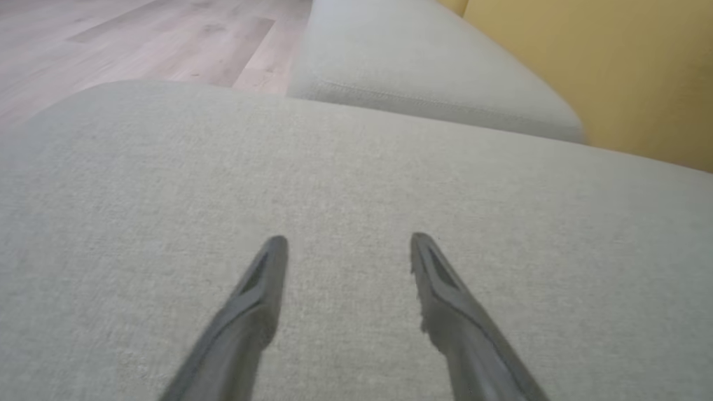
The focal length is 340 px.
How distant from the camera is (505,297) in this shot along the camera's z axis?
20.4 cm

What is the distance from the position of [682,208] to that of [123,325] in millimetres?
474

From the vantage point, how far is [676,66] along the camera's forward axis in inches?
21.47

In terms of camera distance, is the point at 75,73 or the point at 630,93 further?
the point at 75,73

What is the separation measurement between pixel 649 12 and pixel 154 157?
0.811 m

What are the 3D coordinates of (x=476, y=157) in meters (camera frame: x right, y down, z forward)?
(0.116, -0.041, 0.337)

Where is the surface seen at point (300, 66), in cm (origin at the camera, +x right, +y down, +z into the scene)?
(-10.4, -24.6, 63.7)

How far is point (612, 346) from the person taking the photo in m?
0.191

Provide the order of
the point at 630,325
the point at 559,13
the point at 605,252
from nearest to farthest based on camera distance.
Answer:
the point at 630,325, the point at 605,252, the point at 559,13

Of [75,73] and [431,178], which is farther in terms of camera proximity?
[75,73]

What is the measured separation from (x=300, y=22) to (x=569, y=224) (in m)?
2.352

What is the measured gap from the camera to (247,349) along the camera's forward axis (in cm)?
7.1

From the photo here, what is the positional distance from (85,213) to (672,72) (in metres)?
0.793

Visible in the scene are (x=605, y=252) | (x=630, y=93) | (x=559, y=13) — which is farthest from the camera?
(x=559, y=13)

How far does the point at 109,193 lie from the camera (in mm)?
219

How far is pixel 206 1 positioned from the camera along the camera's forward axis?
2.226 metres

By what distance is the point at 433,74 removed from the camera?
62.1 centimetres

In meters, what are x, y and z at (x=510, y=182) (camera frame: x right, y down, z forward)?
(0.136, -0.016, 0.306)

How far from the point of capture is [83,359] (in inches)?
5.53

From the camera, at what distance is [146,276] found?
175 mm

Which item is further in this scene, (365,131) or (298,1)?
(298,1)

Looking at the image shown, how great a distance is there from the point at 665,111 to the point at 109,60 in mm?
1661

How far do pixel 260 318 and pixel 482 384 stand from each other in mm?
49
